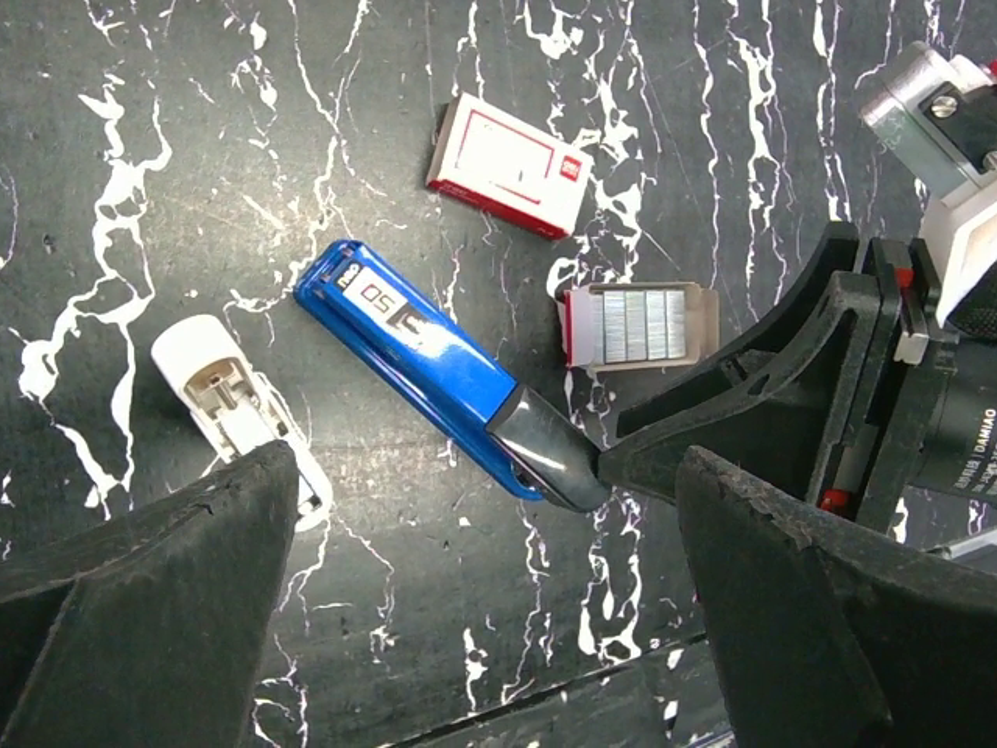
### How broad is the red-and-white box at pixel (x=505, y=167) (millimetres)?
40

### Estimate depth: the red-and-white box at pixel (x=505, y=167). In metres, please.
0.288

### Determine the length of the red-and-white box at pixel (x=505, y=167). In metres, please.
0.071

